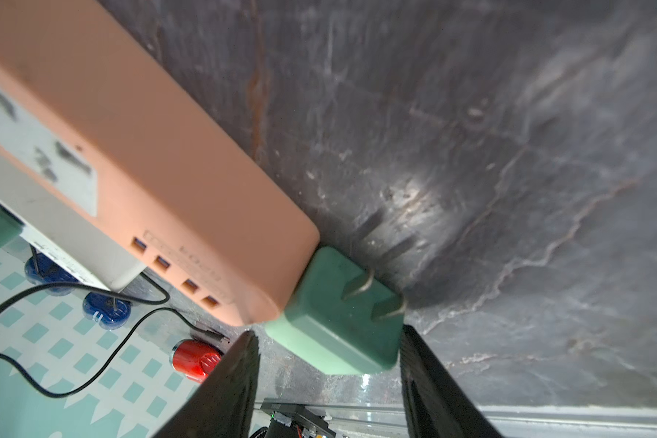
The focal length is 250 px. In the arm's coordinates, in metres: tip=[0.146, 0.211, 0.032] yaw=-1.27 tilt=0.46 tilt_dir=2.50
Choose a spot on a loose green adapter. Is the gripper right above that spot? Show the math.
Loose green adapter: at (338, 314)
Where the gripper would land: (328, 351)
Gap right in the image ≈ 0.002 m
Gap up in the image ≈ 0.021 m
Image right, in the arm's axes = (cos(yaw), sin(yaw)) = (cos(-1.27), sin(-1.27)) = (0.296, -0.955)
Image up, in the arm's axes = (-sin(yaw), cos(yaw)) = (0.955, 0.296)
Move = gap right × image right + gap up × image up = 0.002 × (0.296, -0.955) + 0.021 × (0.955, 0.296) = (0.021, 0.004) m
Goal = tip + move = (0.146, 0.211) + (0.021, 0.004) = (0.167, 0.215) m
Length of the move = √(0.021² + 0.004²) = 0.021 m
Lined up (within 0.02 m)? 0.021 ≥ 0.02, so no
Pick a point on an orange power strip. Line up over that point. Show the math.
Orange power strip: at (132, 169)
Where the gripper would land: (328, 351)
Gap right in the image ≈ -0.056 m
Gap up in the image ≈ 0.065 m
Image right, in the arm's axes = (cos(yaw), sin(yaw)) = (cos(-1.27), sin(-1.27)) = (0.296, -0.955)
Image up, in the arm's axes = (-sin(yaw), cos(yaw)) = (0.955, 0.296)
Move = gap right × image right + gap up × image up = -0.056 × (0.296, -0.955) + 0.065 × (0.955, 0.296) = (0.045, 0.073) m
Goal = tip + move = (0.146, 0.211) + (0.045, 0.073) = (0.191, 0.284) m
Length of the move = √(0.045² + 0.073²) = 0.086 m
Lined up already (within 0.02 m)? 0.086 ≥ 0.02, so no
